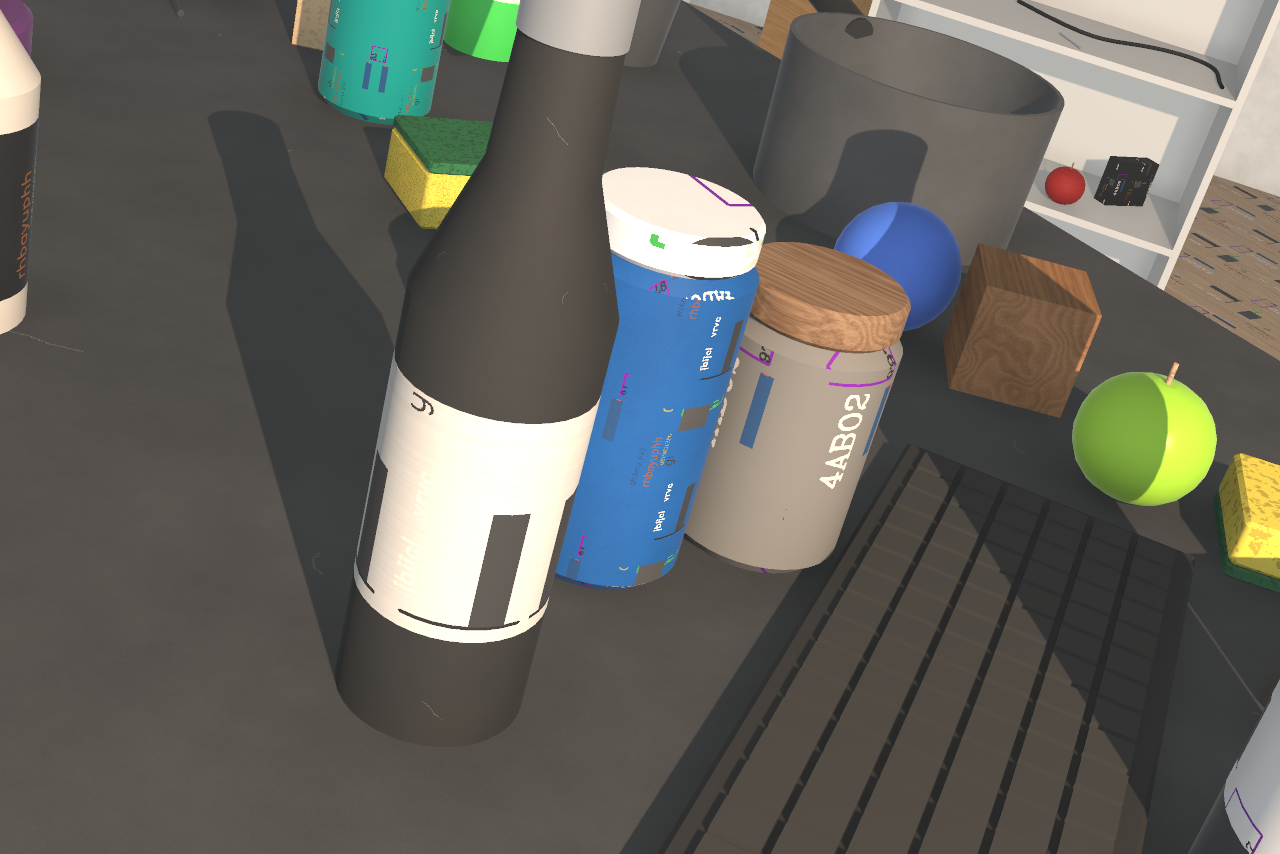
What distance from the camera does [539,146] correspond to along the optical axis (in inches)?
16.64

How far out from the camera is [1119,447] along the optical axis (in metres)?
0.72

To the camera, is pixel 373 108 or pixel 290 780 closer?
pixel 290 780

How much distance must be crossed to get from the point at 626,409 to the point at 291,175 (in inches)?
14.68

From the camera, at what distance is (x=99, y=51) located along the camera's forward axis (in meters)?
0.94

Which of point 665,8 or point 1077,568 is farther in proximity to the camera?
point 665,8

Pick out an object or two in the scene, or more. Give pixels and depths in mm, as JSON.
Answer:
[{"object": "jar", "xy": [799, 409], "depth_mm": 587}, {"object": "pot", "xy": [899, 136], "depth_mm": 926}]

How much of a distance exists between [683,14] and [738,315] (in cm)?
83.7

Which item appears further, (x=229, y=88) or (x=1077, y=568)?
(x=229, y=88)

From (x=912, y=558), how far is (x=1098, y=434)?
14.7 cm

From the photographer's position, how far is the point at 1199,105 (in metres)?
2.73

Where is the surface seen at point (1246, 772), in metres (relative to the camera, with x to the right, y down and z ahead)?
(0.181, 0.103, 0.491)

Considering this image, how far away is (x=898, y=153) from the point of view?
3.053 ft

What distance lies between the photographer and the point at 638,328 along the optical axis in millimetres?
536

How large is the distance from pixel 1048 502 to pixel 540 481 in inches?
12.51

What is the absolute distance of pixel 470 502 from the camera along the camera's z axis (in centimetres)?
45.7

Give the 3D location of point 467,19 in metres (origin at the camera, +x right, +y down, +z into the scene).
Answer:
(-0.115, -0.271, 1.095)

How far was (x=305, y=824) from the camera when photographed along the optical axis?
0.46 metres
